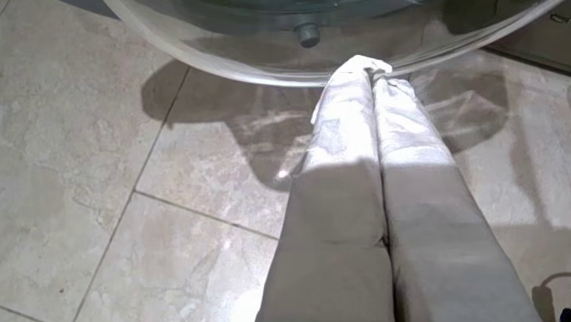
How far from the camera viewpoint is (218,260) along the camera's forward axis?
0.771m

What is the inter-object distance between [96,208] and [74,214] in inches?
1.22

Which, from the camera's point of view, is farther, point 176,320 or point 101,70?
point 101,70

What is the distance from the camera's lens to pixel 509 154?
2.604 feet

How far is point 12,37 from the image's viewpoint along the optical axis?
88.9 centimetres

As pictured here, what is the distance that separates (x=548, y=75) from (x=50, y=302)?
2.599 ft

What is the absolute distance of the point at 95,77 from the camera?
86.1cm

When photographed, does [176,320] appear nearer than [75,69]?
Yes

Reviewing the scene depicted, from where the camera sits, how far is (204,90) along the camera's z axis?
33.32 inches

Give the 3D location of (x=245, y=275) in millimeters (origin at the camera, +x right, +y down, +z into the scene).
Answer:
(-53, 155, 764)

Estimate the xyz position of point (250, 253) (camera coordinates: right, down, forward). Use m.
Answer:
(-0.046, 0.126, 0.771)

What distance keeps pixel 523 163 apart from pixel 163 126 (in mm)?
535

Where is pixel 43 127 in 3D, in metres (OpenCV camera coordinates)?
(-0.360, -0.051, 0.841)

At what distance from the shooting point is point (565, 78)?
32.37 inches

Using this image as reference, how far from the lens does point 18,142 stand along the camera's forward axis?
0.836 metres

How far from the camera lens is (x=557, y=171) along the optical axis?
30.82 inches

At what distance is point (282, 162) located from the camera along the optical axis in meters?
0.806

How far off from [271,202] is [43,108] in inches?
14.87

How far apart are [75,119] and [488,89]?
629 millimetres

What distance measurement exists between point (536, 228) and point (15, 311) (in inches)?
28.28
